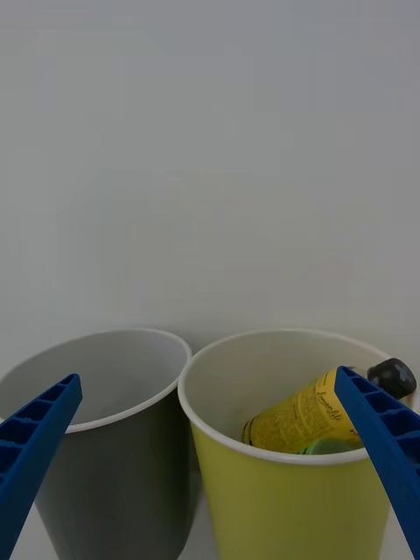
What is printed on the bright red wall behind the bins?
The wall is plain and whitish, not red.
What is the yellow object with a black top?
It looks like a bottle with a dark cap.
Is the gray bin at (x=105, y=473) in excess of 9 inches from the lens?
Yes
What's the camera's distance to the point at (x=95, y=346) (inches)? Digits only.
16.8
Compute the depth of the point at (x=150, y=439) in camera coordinates. Give it in inches. Digits only.
12.4
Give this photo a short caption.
Two bins between blue gripper fingers
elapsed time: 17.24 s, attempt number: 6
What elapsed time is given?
17.24 s
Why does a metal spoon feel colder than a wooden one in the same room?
Metal conducts heat away from your hand faster than wood does.
Say which is more distant from the camera: the light green bin at (x=290, y=491) or the yellow-labelled plastic bottle at (x=308, y=414).
yellow-labelled plastic bottle
